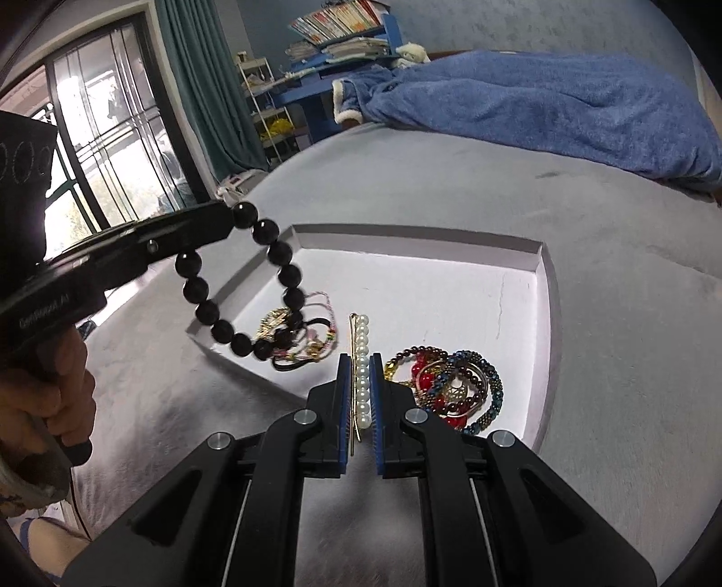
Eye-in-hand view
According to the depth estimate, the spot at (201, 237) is 0.11m from the camera.
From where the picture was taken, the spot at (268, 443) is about 0.07m away.
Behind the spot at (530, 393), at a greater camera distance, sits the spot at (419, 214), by 0.21m.
